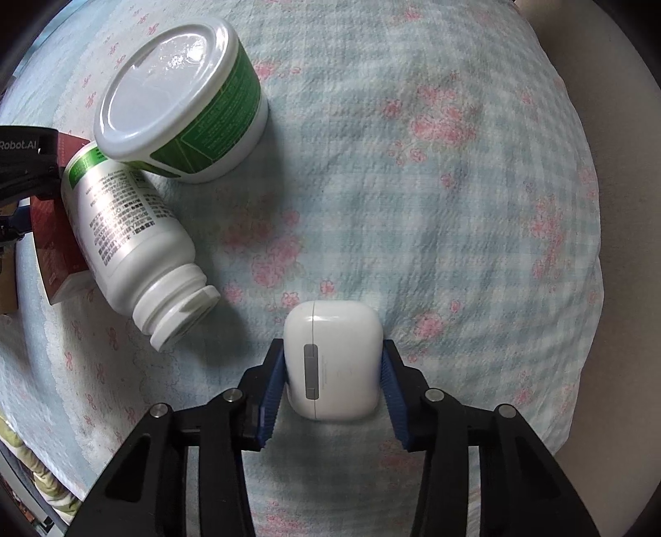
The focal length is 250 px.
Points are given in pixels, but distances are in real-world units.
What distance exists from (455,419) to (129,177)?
152 mm

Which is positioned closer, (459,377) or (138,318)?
(138,318)

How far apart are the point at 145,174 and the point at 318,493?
21.8 centimetres

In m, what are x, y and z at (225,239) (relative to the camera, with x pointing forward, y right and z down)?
(0.110, -0.049, -0.020)

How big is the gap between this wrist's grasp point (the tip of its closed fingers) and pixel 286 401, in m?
0.035

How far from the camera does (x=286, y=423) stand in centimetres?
12.0

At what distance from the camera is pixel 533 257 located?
0.363ft

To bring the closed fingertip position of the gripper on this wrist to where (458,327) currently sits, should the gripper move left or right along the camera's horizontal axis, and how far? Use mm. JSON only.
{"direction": "right", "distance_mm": 63}

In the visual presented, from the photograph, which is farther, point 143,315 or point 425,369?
point 425,369

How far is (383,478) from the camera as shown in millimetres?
124

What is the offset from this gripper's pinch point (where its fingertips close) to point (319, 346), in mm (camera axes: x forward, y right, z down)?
(-29, -6, -11)

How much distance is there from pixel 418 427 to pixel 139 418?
180mm

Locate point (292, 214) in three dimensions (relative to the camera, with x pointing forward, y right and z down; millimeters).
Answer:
(109, -17, -30)

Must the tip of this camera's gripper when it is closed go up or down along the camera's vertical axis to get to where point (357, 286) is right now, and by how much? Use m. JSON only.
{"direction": "up", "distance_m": 0.035}

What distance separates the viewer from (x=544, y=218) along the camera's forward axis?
108 mm

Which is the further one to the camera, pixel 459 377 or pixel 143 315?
pixel 459 377

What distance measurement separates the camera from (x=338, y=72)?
0.096 m

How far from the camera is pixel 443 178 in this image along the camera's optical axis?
10.4cm

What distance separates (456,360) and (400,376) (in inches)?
1.96

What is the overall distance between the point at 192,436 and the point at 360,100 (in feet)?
0.503

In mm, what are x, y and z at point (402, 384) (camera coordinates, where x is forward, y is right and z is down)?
(83, 25, 36)

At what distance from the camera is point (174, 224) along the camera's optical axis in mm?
90

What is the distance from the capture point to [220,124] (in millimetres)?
71

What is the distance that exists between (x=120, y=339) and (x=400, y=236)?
6.82 inches

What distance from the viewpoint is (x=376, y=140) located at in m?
0.102
